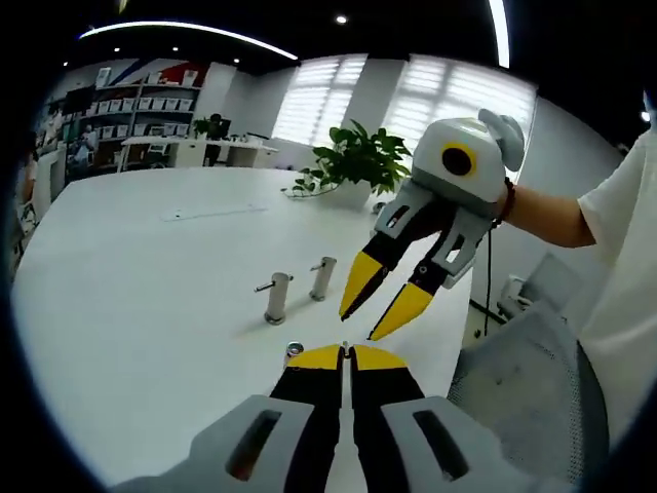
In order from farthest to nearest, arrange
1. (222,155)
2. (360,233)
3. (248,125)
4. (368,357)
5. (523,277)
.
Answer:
(248,125) > (222,155) > (523,277) > (360,233) > (368,357)

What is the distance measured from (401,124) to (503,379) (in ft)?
9.100

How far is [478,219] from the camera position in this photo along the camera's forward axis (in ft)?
0.482

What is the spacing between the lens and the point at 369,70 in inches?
92.19

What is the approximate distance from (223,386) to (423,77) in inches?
124.42

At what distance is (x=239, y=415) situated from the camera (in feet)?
0.146

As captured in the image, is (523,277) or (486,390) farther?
(523,277)

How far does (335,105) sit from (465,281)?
337.6 cm

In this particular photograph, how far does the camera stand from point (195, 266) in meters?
0.276

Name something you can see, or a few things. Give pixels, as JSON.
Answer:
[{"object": "fitted cotter pin", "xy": [261, 288]}]

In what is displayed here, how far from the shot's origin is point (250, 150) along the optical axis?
9.650ft

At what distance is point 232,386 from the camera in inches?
6.00

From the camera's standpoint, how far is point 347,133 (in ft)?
2.560

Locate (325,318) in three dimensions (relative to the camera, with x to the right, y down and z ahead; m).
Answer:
(-0.024, 0.093, 0.282)

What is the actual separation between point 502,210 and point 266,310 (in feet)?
0.993

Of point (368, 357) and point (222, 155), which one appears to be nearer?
point (368, 357)

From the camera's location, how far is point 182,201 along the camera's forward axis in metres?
0.448

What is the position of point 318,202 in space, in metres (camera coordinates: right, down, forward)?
(-0.094, -0.179, 0.803)
